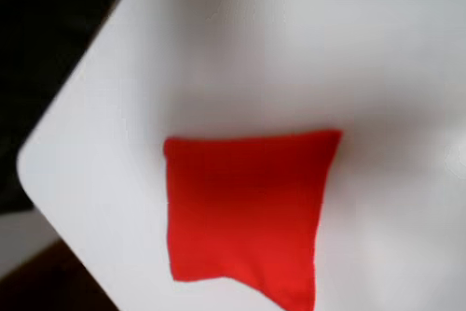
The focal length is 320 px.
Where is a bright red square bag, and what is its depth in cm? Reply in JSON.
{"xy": [246, 216], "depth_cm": 22.2}
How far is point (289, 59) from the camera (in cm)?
18.4
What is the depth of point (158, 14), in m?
0.199
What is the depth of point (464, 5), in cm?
14.9
